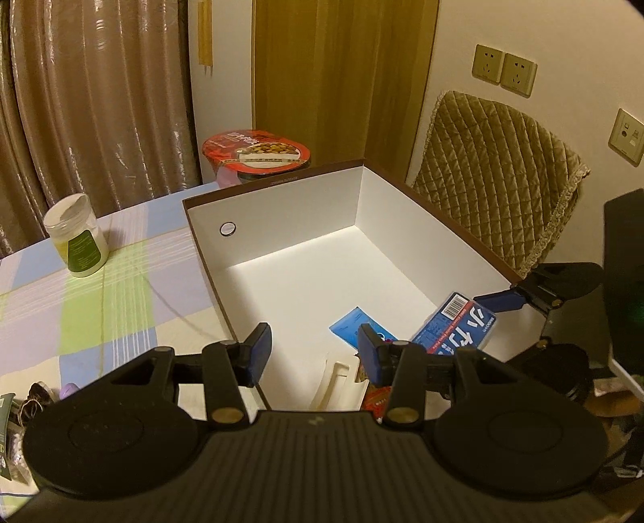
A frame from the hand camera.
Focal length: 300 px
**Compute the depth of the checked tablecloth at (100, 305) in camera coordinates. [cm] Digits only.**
32.1

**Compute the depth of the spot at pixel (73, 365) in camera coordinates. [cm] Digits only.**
25.3

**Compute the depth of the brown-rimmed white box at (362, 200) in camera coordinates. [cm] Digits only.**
42.7

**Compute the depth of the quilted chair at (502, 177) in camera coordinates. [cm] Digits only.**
56.1

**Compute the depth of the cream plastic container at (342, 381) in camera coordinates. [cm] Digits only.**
25.4

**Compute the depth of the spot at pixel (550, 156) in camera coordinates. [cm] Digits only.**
44.0

